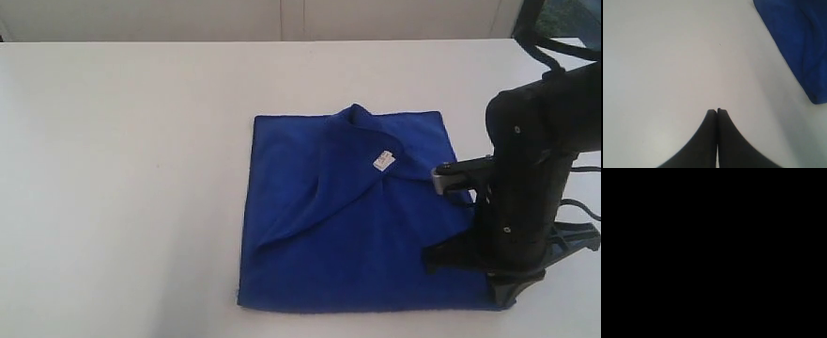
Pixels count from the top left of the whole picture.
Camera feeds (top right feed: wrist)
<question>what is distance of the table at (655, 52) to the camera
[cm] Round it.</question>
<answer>roughly 44 centimetres</answer>
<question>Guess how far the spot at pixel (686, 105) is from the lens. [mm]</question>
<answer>roughly 379 millimetres</answer>
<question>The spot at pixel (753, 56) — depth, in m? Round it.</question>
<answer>roughly 0.42 metres</answer>
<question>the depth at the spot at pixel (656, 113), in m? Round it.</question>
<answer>roughly 0.38 metres</answer>
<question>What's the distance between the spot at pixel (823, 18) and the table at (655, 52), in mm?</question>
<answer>roughly 417 millimetres</answer>
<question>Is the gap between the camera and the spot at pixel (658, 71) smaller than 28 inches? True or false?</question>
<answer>true</answer>
